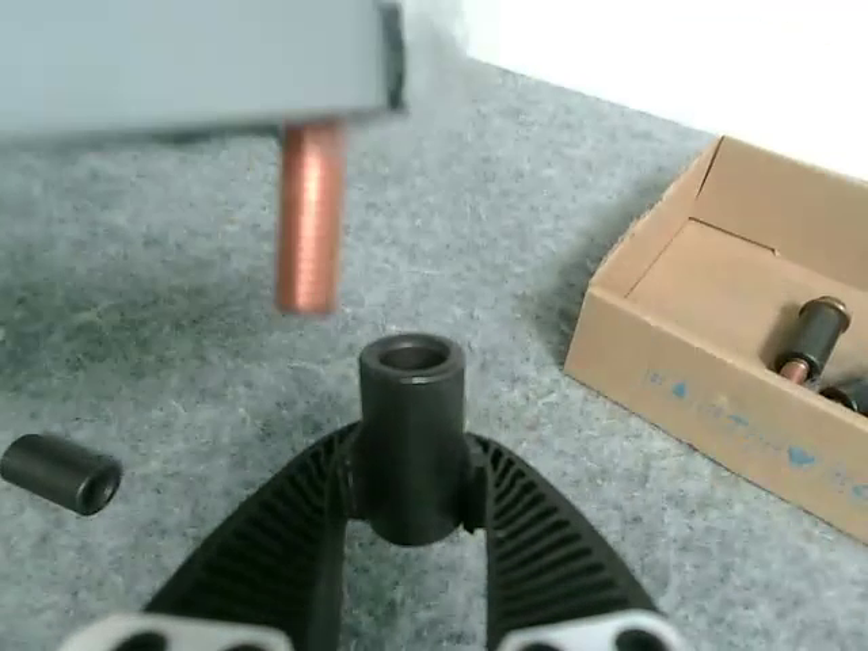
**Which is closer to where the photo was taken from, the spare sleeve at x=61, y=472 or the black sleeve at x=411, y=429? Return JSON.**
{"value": "black sleeve"}

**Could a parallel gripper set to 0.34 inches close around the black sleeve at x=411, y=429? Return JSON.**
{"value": false}

